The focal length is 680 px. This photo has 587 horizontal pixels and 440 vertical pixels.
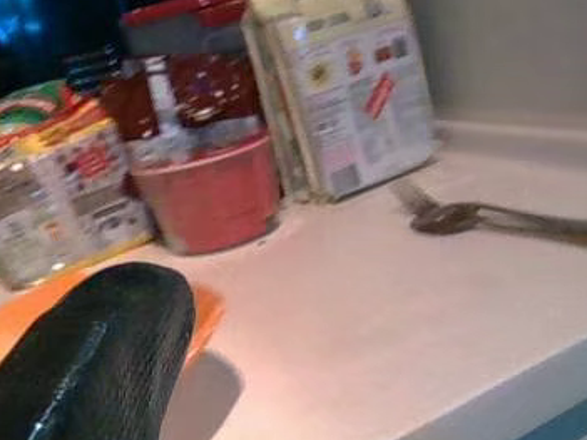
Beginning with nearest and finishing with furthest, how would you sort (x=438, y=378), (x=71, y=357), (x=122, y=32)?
(x=71, y=357)
(x=438, y=378)
(x=122, y=32)

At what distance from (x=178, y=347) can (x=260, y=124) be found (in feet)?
1.928

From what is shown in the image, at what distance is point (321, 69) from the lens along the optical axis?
0.611 metres

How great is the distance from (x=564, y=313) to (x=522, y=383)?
0.058 metres

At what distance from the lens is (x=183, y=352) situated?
0.102 m

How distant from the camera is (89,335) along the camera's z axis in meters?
0.076

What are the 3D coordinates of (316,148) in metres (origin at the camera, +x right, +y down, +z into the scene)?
(0.023, -0.065, 0.626)

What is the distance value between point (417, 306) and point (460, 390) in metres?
0.095

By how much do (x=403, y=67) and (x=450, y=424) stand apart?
1.390 ft

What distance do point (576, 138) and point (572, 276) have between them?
19.9 centimetres

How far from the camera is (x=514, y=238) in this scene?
453 mm

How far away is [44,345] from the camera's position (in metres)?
0.075

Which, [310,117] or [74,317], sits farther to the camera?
[310,117]

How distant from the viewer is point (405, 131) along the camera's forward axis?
0.658 metres

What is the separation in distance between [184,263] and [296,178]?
145 mm

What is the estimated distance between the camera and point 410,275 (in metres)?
0.441

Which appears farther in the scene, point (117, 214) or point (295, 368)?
point (117, 214)

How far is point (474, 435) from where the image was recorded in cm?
30.2

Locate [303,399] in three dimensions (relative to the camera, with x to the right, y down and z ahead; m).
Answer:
(0.005, 0.088, 0.333)

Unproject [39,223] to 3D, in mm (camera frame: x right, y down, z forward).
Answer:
(-225, 4, 627)

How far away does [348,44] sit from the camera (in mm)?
618

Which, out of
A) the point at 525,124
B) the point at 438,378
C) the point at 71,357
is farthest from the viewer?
the point at 525,124
